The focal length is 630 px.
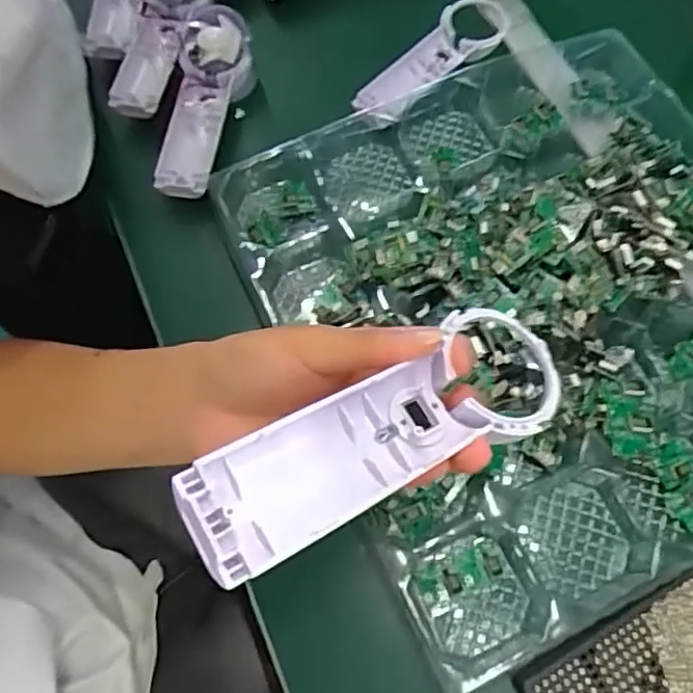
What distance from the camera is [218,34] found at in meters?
0.529

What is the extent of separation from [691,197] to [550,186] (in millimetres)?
106

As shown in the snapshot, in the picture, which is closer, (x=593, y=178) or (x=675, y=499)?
(x=675, y=499)

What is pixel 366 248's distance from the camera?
0.469 metres

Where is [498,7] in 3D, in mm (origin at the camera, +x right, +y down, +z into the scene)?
(147, -329, 591)

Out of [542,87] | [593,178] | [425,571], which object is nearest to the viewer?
[425,571]

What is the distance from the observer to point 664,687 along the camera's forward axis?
1.254 ft

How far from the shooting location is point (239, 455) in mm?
223

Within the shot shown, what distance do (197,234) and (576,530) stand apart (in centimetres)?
40.7

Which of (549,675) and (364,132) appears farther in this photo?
(364,132)

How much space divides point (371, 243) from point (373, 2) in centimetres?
27.8

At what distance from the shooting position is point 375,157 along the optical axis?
20.62 inches

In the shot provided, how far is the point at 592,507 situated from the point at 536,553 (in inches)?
2.00

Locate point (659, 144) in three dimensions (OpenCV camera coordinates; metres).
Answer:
(0.269, -0.173, 0.522)

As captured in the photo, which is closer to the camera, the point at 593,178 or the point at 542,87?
the point at 593,178

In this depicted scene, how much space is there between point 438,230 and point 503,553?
238 millimetres

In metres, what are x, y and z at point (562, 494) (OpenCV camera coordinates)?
(0.151, 0.103, 0.435)

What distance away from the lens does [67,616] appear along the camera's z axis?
43.5cm

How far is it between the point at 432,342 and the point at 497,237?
226 millimetres

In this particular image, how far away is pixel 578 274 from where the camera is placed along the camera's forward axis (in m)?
0.437

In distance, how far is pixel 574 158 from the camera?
1.726 feet

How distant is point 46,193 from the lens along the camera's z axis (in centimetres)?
41.3

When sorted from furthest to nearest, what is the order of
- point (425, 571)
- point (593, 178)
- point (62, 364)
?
point (593, 178) → point (425, 571) → point (62, 364)
